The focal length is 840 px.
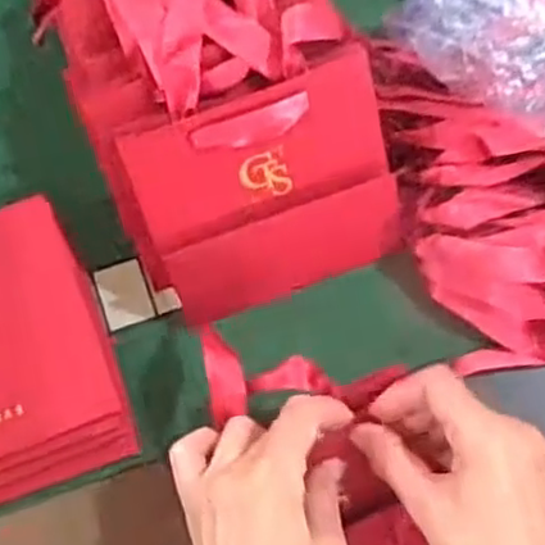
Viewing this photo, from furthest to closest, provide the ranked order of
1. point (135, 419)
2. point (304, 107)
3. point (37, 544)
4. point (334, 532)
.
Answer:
point (37, 544) > point (135, 419) > point (304, 107) > point (334, 532)

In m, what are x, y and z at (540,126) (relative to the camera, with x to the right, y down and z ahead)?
(0.150, -0.081, 0.469)

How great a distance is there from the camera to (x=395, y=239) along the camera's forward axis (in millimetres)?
501

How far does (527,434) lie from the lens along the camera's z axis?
39.6 cm

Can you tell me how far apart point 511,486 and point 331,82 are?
0.23 meters

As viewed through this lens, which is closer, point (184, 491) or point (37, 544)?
point (184, 491)

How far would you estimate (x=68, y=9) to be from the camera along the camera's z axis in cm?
45.7

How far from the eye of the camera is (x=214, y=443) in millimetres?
428

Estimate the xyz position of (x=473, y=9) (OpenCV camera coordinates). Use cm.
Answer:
(10.9, -14.2, 45.9)

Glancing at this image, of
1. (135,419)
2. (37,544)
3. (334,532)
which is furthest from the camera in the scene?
(37,544)

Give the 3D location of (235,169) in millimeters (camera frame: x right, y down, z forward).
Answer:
(-20, -55, 459)

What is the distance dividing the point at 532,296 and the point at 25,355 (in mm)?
298

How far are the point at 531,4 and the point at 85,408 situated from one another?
33.1 cm

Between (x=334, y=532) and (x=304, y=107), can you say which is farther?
(x=304, y=107)

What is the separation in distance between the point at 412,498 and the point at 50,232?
0.826ft

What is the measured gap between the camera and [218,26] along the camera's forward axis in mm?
428

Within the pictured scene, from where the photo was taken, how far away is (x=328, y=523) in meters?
0.40

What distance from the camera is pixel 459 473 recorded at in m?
0.39

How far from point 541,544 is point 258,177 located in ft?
0.78

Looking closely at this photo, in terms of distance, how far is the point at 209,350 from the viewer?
45.1 centimetres

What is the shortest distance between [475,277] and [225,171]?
160 mm

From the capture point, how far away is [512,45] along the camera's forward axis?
18.11 inches
